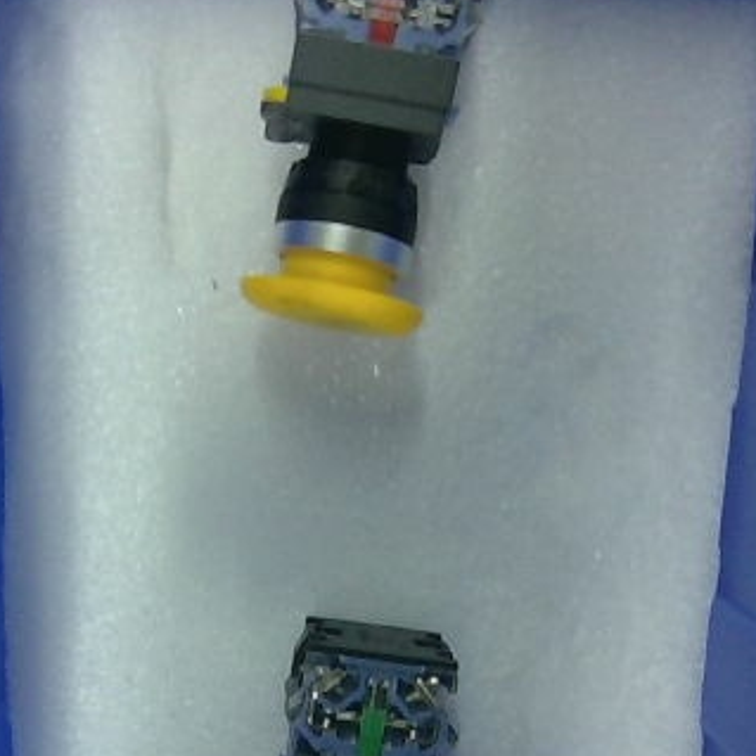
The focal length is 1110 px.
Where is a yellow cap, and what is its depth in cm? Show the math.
Pixel: (335, 290)
Endpoints: (250, 277), (409, 301)
Span in the image = √((409 - 250)² + (301 - 277)²) = 161 px
Actual span ≈ 3.4 cm
Depth = focal length × actual span / span in the image = 1110 × 3.4 / 161 = 23.4 cm
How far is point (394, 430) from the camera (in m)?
0.263
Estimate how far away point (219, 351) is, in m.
0.261
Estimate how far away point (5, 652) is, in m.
0.280
